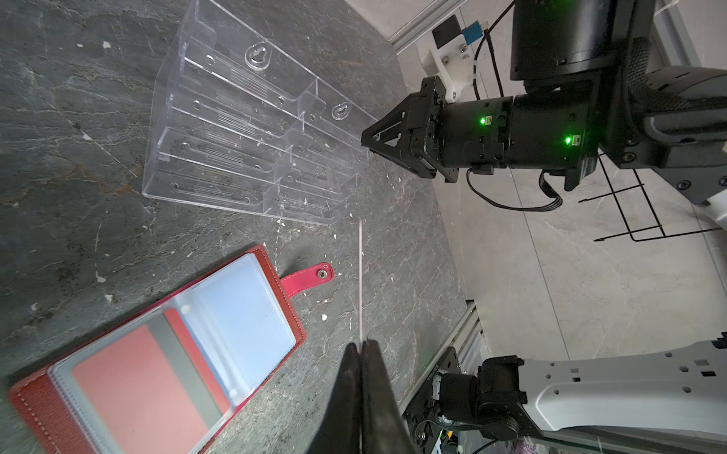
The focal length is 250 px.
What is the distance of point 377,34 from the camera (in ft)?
2.11

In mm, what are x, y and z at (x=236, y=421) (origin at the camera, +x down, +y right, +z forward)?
(156, -102, 205)

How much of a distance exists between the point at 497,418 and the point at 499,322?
366 millimetres

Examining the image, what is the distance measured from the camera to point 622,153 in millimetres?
167

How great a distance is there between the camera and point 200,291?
200 millimetres

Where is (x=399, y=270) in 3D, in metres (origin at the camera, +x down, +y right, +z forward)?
(0.090, 0.064, 0.447)

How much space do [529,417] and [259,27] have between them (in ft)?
1.94

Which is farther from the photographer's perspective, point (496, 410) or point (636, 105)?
point (496, 410)

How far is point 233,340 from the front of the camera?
0.21 meters

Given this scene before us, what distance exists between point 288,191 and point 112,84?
165 mm

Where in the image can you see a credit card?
(360,275)

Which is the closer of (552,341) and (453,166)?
(453,166)

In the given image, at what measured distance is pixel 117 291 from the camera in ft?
0.56

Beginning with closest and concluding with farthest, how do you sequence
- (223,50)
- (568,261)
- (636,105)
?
(636,105) < (223,50) < (568,261)

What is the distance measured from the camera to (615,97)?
0.17m

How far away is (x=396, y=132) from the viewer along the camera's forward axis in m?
0.28

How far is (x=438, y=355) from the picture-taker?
0.48 meters

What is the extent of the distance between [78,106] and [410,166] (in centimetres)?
25.9
